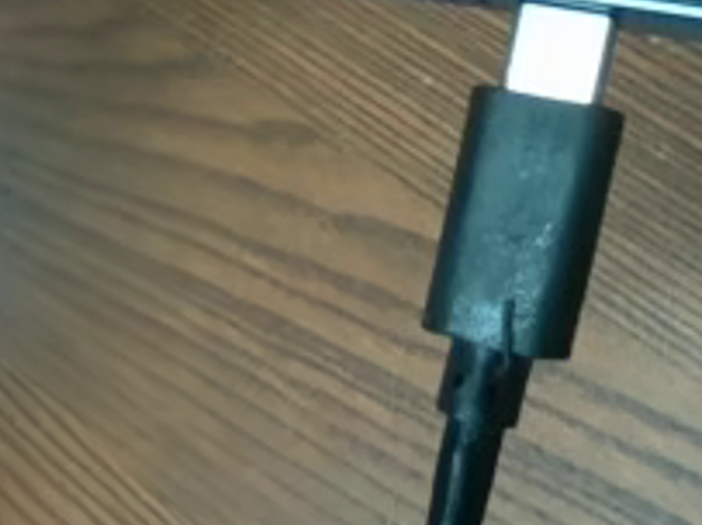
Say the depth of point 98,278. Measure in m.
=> 0.362
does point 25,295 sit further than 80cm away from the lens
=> No.
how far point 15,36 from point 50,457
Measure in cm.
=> 14.2
